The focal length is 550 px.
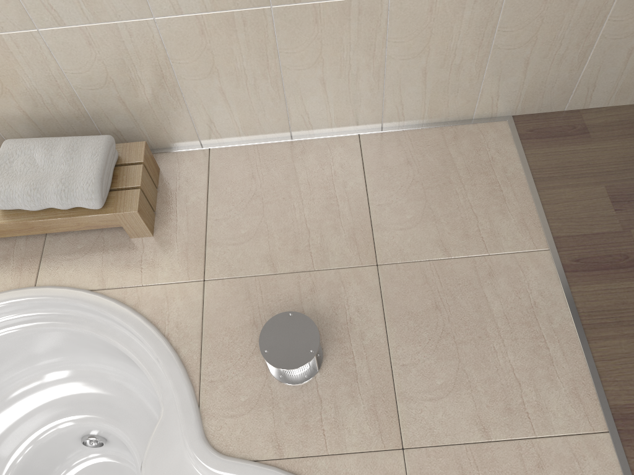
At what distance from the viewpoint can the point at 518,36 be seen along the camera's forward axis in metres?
1.54

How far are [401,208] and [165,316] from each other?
76 centimetres

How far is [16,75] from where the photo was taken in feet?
5.05

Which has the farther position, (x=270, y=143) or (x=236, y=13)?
(x=270, y=143)

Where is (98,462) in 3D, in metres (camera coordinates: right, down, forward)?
(-0.78, 0.80, 1.96)

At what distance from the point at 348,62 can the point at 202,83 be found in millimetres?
429

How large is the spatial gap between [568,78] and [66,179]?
4.96 feet

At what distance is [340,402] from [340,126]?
35.1 inches

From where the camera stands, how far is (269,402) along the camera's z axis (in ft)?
4.57

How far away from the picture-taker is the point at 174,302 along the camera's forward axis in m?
1.55

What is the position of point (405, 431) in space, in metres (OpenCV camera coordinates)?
(0.21, 0.47, 1.34)

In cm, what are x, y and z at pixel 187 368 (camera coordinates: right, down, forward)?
(-34, 35, 145)

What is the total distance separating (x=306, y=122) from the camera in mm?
1779

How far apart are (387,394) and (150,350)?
25.2 inches

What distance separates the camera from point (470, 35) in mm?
1525

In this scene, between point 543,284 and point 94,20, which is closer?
point 94,20

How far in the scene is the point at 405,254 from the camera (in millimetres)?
1583

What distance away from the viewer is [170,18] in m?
1.41

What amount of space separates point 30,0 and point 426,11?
3.27 ft

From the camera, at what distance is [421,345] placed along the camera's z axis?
1.44 meters

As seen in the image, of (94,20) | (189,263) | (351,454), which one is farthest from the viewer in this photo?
(189,263)

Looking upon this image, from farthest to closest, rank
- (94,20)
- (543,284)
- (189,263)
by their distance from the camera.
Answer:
(189,263) → (543,284) → (94,20)

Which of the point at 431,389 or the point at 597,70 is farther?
the point at 597,70
